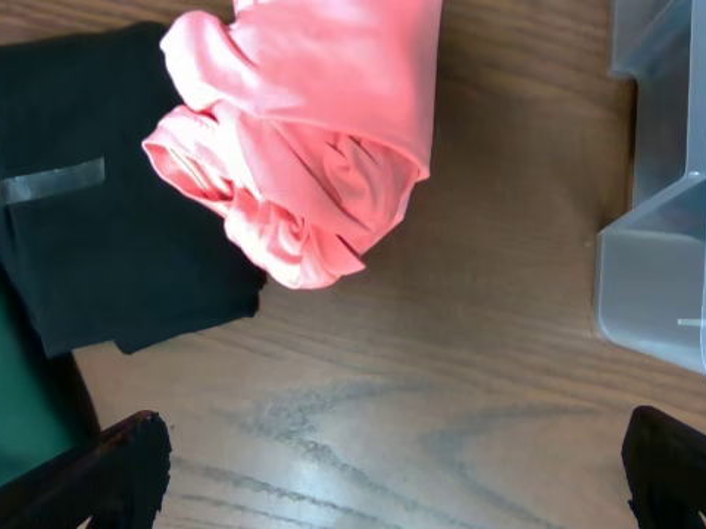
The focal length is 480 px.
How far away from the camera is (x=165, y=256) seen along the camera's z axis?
26.1 cm

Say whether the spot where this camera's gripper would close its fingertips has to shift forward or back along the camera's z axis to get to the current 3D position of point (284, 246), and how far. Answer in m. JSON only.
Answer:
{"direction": "forward", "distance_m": 0.165}

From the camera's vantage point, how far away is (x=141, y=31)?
0.886 ft

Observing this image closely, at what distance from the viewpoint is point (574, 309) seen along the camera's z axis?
0.283m

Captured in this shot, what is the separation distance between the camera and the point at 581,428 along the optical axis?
0.906 feet

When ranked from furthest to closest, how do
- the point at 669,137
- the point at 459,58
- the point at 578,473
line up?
the point at 459,58
the point at 578,473
the point at 669,137

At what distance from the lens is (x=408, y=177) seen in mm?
268

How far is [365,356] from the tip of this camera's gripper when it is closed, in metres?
0.193

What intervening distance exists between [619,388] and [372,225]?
0.593 ft

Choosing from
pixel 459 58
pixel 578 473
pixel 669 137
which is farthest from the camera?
pixel 459 58

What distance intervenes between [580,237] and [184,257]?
0.765ft

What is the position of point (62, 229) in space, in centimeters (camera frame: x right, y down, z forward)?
(-15.1, -1.8, 25.8)

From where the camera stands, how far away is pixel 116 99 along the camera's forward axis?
0.263 meters

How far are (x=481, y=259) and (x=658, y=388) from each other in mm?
133

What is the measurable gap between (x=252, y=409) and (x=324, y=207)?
0.129m

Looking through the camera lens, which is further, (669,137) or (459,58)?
(459,58)

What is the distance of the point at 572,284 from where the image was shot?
285mm

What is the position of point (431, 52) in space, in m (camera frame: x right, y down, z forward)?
(0.046, -0.124, 0.275)

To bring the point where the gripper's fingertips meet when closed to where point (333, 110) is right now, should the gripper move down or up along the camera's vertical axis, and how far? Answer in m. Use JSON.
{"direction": "up", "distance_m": 0.115}

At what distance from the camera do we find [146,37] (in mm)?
268

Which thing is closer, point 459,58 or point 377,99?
point 377,99

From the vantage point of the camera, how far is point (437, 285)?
289 millimetres

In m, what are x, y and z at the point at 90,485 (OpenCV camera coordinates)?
(-0.040, 0.034, 0.076)

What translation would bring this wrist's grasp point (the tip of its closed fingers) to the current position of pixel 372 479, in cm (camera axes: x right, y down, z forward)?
(0.6, 9.3, 18.4)

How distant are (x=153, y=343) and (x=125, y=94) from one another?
0.448 ft

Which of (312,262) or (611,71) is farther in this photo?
(611,71)

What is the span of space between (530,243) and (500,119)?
0.265 ft
